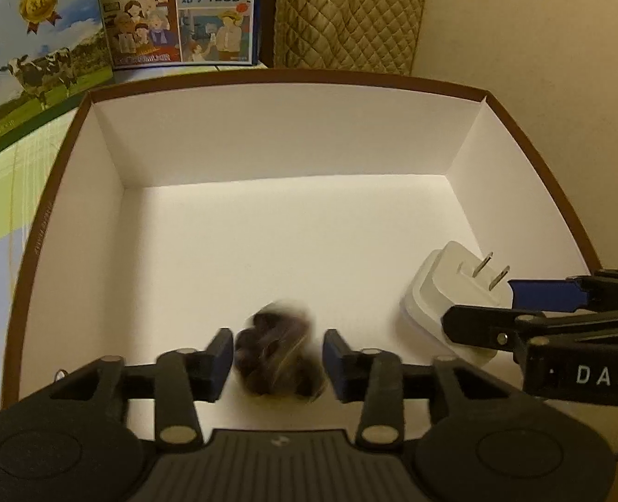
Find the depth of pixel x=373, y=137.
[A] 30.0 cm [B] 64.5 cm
[A] 30.0 cm

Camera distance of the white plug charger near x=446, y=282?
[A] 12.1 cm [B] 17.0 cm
[B] 17.0 cm

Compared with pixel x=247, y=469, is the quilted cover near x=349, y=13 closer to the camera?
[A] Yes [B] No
[B] No

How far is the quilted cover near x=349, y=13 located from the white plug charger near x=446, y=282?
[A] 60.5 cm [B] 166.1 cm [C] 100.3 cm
[A] 60.5 cm

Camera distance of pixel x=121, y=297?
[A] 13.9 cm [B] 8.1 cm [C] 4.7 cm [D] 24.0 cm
[D] 24.0 cm

